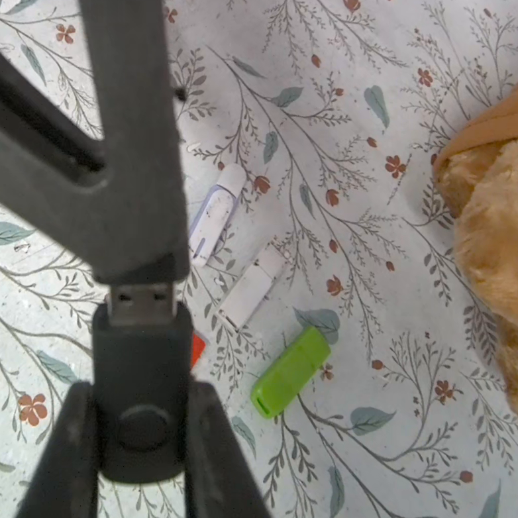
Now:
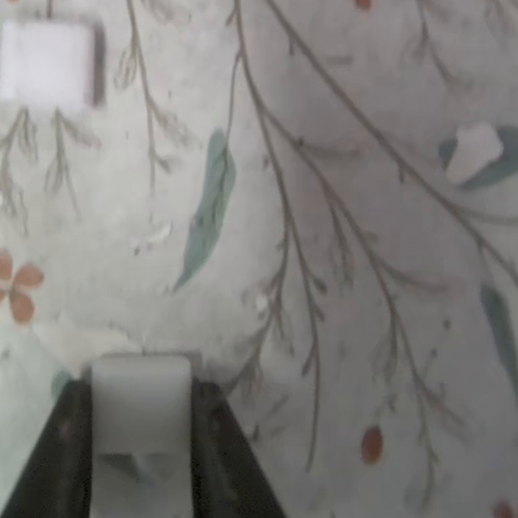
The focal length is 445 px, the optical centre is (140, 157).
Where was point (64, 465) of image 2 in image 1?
on the gripper
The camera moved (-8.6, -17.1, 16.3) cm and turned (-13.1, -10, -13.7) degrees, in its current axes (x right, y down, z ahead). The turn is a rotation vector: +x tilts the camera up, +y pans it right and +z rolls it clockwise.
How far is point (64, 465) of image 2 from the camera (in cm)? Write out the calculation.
Match in image 1: it moves with the camera, so can't triangulate
Depth by eye ~ 7.1 cm
